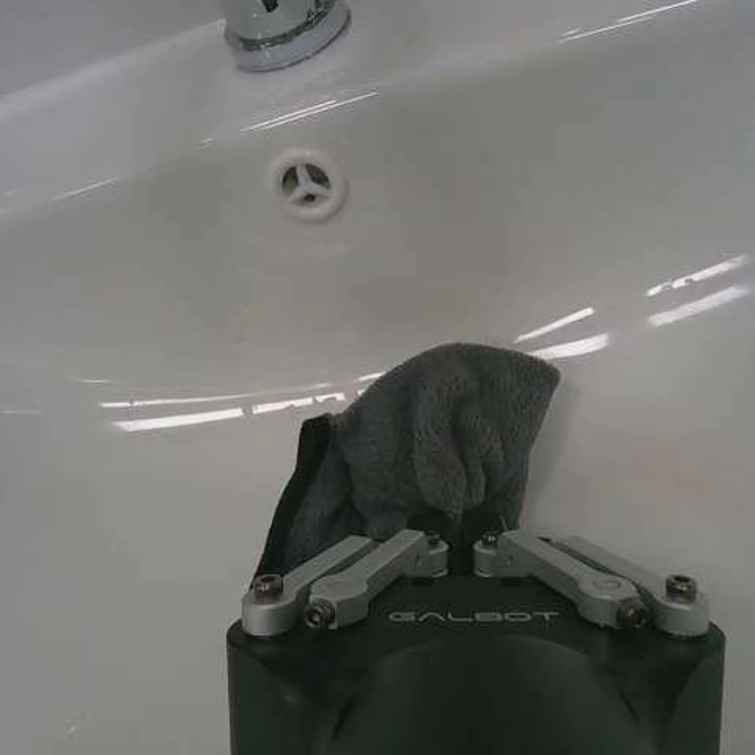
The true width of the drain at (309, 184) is 2.7cm.
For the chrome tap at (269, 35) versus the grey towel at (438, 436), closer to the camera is the grey towel.
